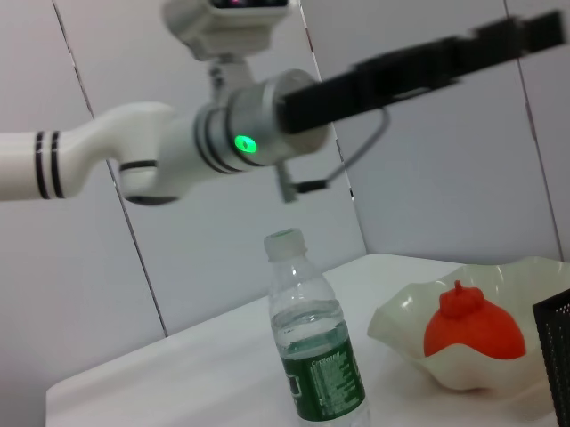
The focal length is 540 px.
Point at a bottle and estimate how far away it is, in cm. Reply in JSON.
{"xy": [305, 311], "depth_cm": 42.3}
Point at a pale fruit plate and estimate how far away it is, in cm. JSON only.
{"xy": [517, 285], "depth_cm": 56.8}
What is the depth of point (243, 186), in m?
0.916
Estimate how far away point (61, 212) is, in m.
0.797
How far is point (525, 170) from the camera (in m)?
0.681
